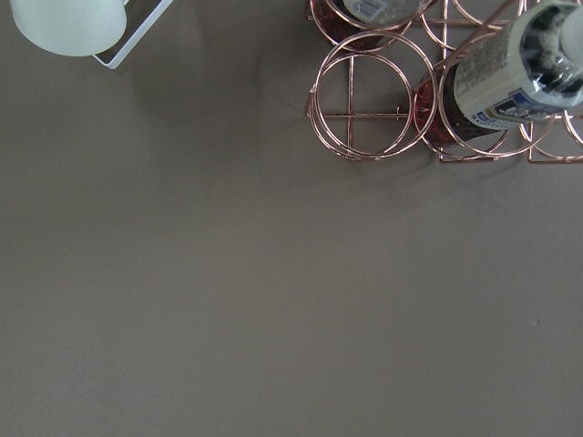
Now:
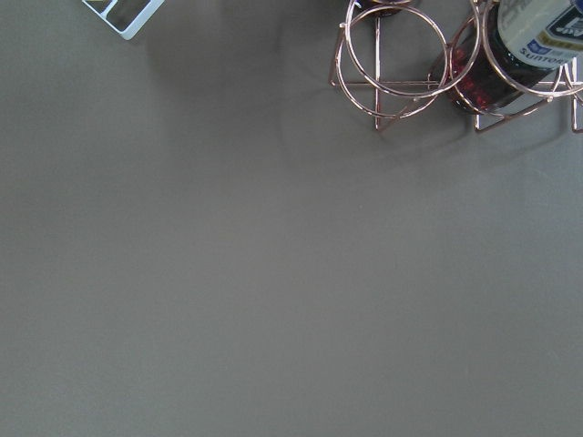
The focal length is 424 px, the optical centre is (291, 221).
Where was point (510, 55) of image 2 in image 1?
[464, 116]
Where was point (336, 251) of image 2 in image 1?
[310, 268]
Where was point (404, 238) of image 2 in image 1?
[372, 256]
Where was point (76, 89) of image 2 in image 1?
[66, 117]
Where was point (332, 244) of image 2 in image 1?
[306, 262]
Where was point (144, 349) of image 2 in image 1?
[139, 353]
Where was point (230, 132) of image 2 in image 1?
[212, 159]
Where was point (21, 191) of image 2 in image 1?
[19, 213]
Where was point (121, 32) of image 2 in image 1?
[106, 64]
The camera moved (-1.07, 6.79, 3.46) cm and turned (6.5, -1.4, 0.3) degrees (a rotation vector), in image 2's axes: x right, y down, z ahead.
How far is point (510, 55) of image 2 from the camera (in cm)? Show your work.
Match in image 1: (464, 116)
Lens distortion: small
Without the rotation = (464, 116) rotated by (-6.5, 1.4, -0.3) degrees = (472, 164)
Shift in y = 164 - 55 = 109 px
Pixels from centre = 164 - 221 = -57 px
Depth = (focal length * move down - pixels from centre * move ahead) / shift = (424 * 6.79 - (-57) * 3.46) / 109 = (2878.96 - (-197.22)) / 109 = 3076.18 / 109 = 28.2 cm
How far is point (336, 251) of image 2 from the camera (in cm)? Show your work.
Match in image 1: (310, 268)
Lens distortion: small
Without the rotation = (310, 268) rotated by (-6.5, 1.4, -0.3) degrees = (321, 318)
Shift in y = 318 - 251 = 67 px
Pixels from centre = 318 - 221 = 97 px
Depth = (focal length * move down - pixels from centre * move ahead) / shift = (424 * 6.79 - 97 * 3.46) / 67 = (2878.96 - 335.62) / 67 = 2543.34 / 67 = 38.0 cm
